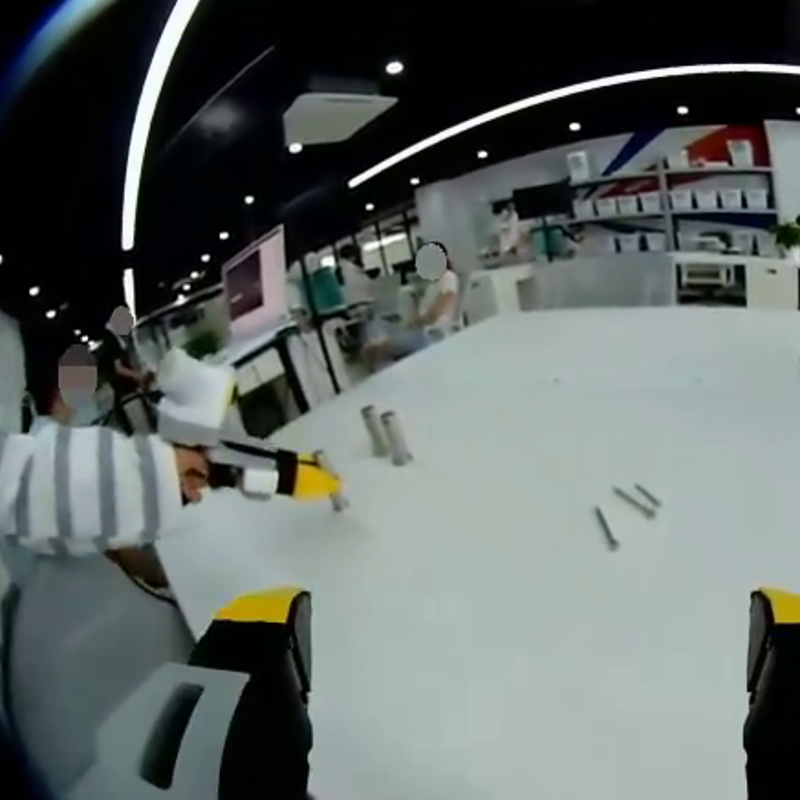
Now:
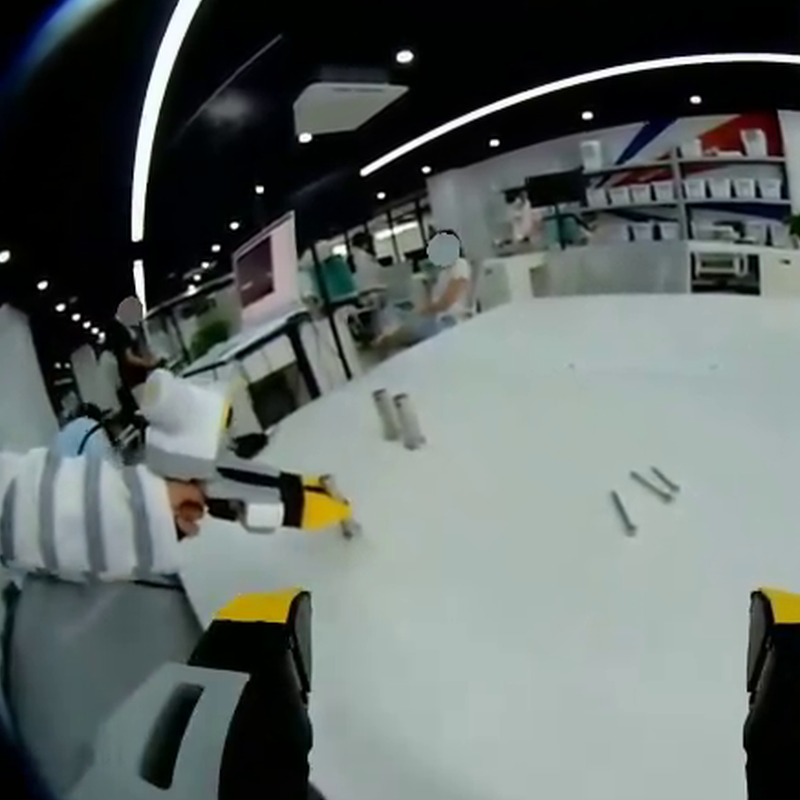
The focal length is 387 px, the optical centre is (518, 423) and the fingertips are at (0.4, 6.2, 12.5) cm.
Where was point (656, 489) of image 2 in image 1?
[639, 505]
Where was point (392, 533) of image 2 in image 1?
[383, 545]
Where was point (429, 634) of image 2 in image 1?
[420, 642]
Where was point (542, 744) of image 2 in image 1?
[533, 748]
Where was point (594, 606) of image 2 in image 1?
[580, 618]
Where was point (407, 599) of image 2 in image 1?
[398, 609]
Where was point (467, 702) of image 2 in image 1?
[459, 707]
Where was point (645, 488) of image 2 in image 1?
[629, 504]
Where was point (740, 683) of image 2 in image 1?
[739, 685]
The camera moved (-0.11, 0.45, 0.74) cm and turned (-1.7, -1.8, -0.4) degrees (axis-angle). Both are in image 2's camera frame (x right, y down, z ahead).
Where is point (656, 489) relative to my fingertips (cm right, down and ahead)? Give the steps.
Match in image 1: (639, 505)
Lens distortion: small
Corrected for the turn = (639, 505) rotated by (1.7, 1.8, 0.4) degrees = (651, 495)
Shift in y = 495 - 489 = 6 px, too small to triangulate
Depth by eye: about 30.5 cm
Right of the camera: about 11.4 cm
Down from the camera: about 5.5 cm
Offset = (right, down, depth) - fingertips = (11.4, 5.5, 30.5) - (0.4, 6.2, 12.5) = (11.0, -0.7, 18.0) cm
Between the fingers? no
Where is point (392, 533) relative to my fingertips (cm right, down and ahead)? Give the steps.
Match in image 1: (383, 545)
Lens distortion: small
Corrected for the turn = (383, 545) rotated by (1.7, 1.8, 0.4) degrees = (397, 530)
Shift in x = 397 - 392 = 5 px, too small to triangulate
Depth by eye: about 31.5 cm
Right of the camera: about -11.0 cm
Down from the camera: about 9.6 cm
Offset = (right, down, depth) - fingertips = (-11.0, 9.6, 31.5) - (0.4, 6.2, 12.5) = (-11.4, 3.4, 19.0) cm
Between the fingers? no
